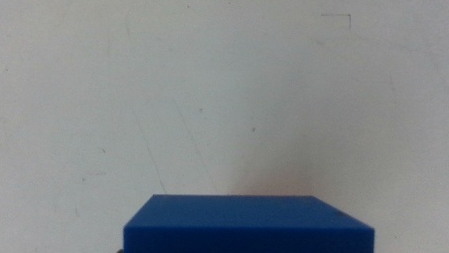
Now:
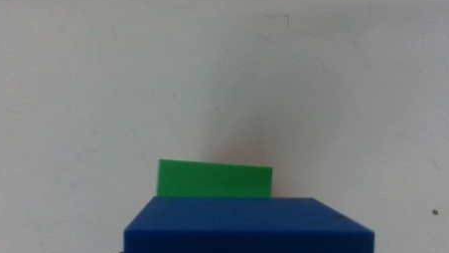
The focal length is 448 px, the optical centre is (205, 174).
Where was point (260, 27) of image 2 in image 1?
[314, 27]
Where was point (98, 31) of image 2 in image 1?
[112, 22]
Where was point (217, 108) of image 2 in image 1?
[253, 127]
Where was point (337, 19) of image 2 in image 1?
[413, 22]
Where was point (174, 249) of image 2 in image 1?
moved
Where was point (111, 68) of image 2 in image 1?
[126, 70]
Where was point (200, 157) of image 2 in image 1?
[230, 188]
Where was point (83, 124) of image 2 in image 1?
[90, 138]
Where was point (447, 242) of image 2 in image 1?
out of view
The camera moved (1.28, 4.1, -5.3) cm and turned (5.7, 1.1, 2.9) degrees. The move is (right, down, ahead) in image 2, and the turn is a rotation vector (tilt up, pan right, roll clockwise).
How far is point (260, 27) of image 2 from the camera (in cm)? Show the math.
In image 1: (314, 27)
Lens distortion: small
With the camera's turn undone = (314, 27) rotated by (-5.7, -1.1, -2.9) degrees = (296, 71)
Shift in y = 71 - 27 = 44 px
Pixels from centre = 71 - 174 = -103 px
Depth = (focal length × move down - pixels from centre × move ahead) / shift = (448 × 4.1 - (-103) × (-5.3)) / 44 = (1836.8 - 545.9) / 44 = 1290.9 / 44 = 29.3 cm
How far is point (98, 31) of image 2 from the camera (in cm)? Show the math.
In image 1: (112, 22)
Lens distortion: small
With the camera's turn undone = (112, 22) rotated by (-5.7, -1.1, -2.9) degrees = (99, 75)
Shift in y = 75 - 31 = 44 px
Pixels from centre = 75 - 174 = -99 px
Depth = (focal length × move down - pixels from centre × move ahead) / shift = (448 × 4.1 - (-99) × (-5.3)) / 44 = (1836.8 - 524.7) / 44 = 1312.1 / 44 = 29.8 cm
